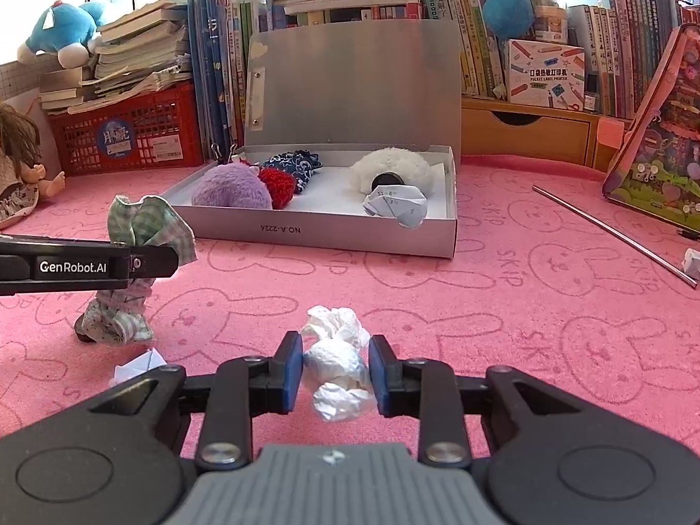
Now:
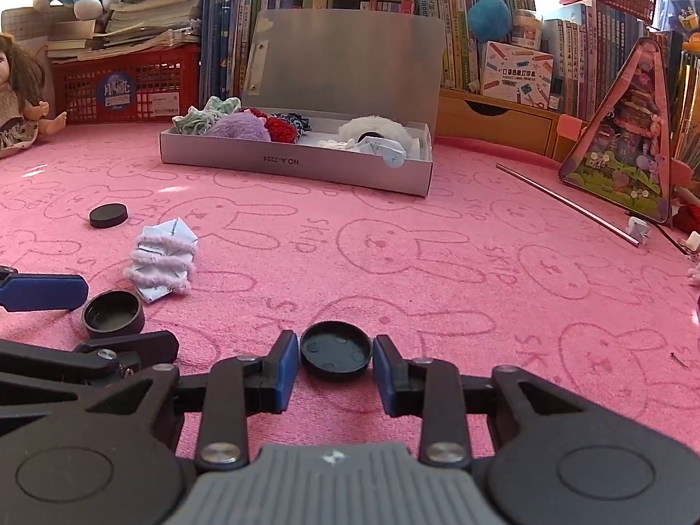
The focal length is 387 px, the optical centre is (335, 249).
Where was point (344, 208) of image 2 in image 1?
[352, 294]
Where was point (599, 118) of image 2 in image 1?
[644, 124]
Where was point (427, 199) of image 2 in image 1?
[454, 260]
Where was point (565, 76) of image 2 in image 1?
[599, 71]
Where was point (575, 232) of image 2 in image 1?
[627, 281]
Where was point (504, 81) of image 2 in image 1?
[533, 84]
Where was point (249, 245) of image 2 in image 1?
hidden
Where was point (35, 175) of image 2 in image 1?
hidden
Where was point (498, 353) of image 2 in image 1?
hidden
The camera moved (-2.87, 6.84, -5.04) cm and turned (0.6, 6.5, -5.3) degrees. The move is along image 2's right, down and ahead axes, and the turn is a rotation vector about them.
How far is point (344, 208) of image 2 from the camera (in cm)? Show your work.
Match in image 1: (352, 294)
Lens distortion: small
Without the rotation = (352, 294) rotated by (-0.6, -6.5, 5.3) degrees = (304, 298)
Shift in y = 298 - 208 = 90 px
Pixels from centre = 298 - 249 = 49 px
Depth = (focal length * move down - pixels from centre * move ahead) / shift = (387 * 6.84 - 49 * (-5.04)) / 90 = (2647.08 - (-246.96)) / 90 = 2894.04 / 90 = 32.2 cm
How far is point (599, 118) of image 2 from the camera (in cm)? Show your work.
Match in image 1: (644, 124)
Lens distortion: too large to triangulate
Depth ≈ 41.4 cm
